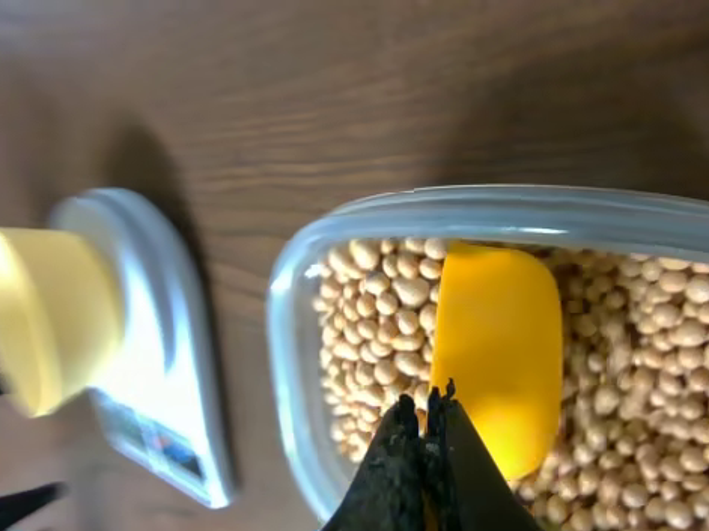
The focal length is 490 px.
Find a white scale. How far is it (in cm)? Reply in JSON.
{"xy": [154, 391], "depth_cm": 33.5}
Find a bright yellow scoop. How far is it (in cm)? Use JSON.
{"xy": [499, 307], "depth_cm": 11.7}
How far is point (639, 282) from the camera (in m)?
0.120
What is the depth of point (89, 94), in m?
0.343
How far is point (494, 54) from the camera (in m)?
0.176
